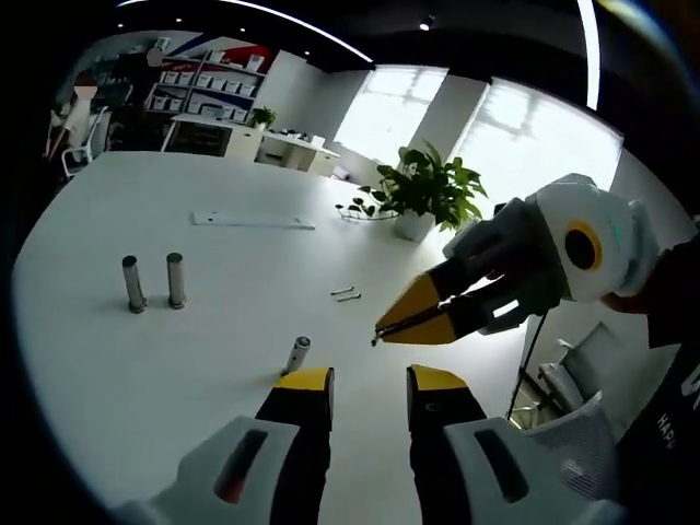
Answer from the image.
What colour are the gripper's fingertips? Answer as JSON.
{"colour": "yellow"}
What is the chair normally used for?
Sitting on
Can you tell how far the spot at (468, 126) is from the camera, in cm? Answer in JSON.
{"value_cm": 217.7}
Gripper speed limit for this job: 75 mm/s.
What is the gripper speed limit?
The gripper speed limit is 75 mm/s.
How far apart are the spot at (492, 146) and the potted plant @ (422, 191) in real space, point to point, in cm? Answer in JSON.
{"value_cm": 212.1}
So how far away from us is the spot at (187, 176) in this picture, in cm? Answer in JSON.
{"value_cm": 48.1}
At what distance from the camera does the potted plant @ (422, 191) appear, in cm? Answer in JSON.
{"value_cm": 72.8}
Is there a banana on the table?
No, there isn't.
